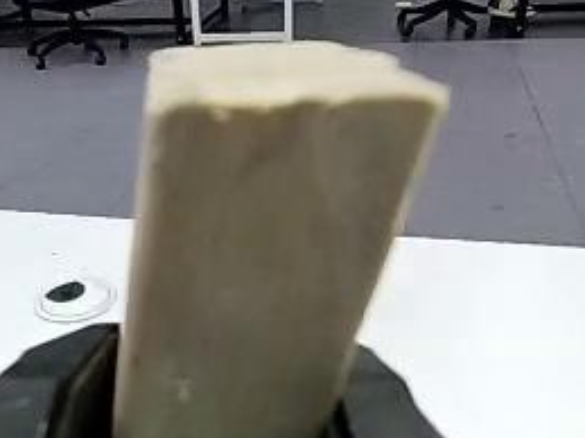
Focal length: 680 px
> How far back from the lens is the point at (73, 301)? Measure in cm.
41.2
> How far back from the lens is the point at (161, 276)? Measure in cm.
6.3
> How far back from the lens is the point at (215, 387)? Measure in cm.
6.8
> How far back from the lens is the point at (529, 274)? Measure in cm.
42.7
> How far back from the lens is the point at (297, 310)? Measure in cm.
6.6
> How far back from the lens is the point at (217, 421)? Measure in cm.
7.0
